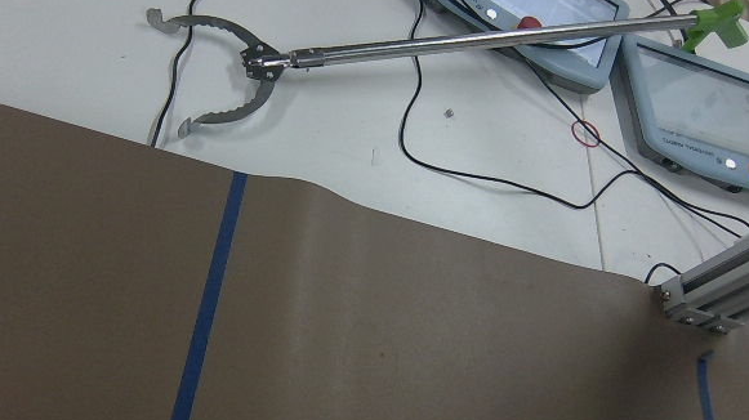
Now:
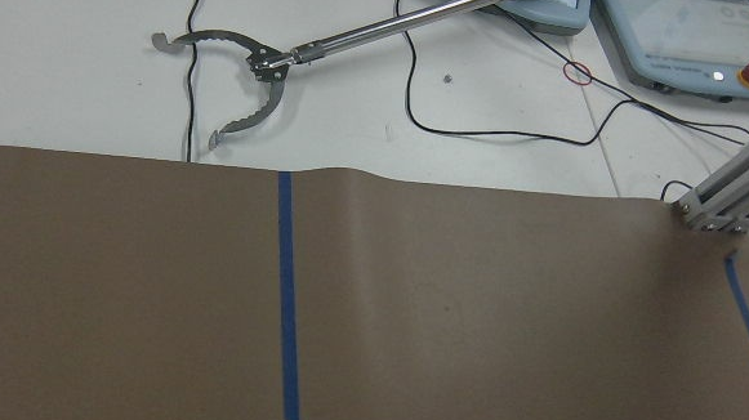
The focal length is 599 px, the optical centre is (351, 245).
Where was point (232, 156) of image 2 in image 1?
[202, 149]
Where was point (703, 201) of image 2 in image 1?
[686, 291]
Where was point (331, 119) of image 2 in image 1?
[317, 131]
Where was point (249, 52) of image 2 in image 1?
[245, 46]
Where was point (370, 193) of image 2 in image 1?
[328, 214]
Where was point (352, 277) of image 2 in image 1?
[286, 301]
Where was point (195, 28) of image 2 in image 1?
[195, 12]
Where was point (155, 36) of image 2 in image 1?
[150, 11]
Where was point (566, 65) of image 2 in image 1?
[576, 123]
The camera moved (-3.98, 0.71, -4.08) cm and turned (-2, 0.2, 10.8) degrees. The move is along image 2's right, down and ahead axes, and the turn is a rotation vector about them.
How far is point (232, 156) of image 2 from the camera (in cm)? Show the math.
Match in image 1: (202, 149)
Lens distortion: small
With the camera's turn undone = (202, 149) rotated by (2, -0.2, -10.8) degrees = (182, 158)
Disparity in x = 182 - 232 = -50 px
Pixels from centre = 182 - 351 = -169 px
Depth = (focal length * move right - pixels from centre * move ahead) / disparity = (599 * (-3.98) - (-169) * (-4.08)) / (-50) = (-2384.02 - 689.52) / (-50) = -3073.54 / (-50) = 61.5 cm
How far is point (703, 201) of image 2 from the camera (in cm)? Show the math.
Match in image 1: (686, 291)
Lens distortion: small
With the camera's turn undone = (686, 291) rotated by (2, -0.2, -10.8) degrees = (684, 207)
Disparity in x = 684 - 703 = -19 px
Pixels from centre = 684 - 351 = 333 px
Depth = (focal length * move right - pixels from centre * move ahead) / disparity = (599 * (-3.98) - 333 * (-4.08)) / (-19) = (-2384.02 - (-1358.64)) / (-19) = -1025.38 / (-19) = 54.0 cm
